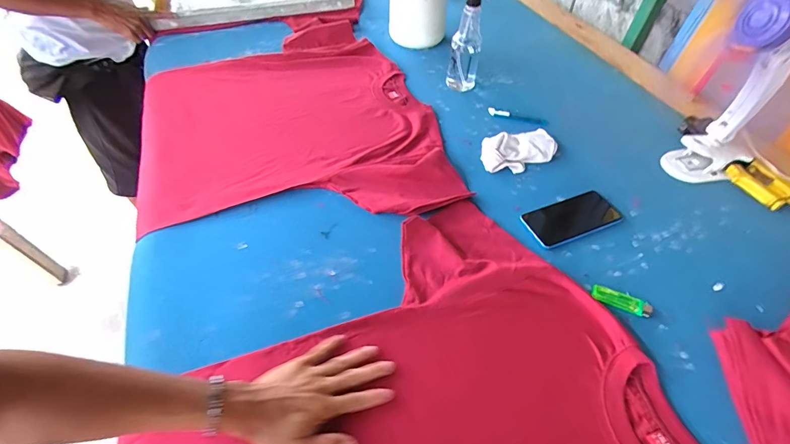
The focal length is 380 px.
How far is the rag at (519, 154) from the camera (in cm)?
74.3
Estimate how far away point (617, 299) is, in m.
0.54
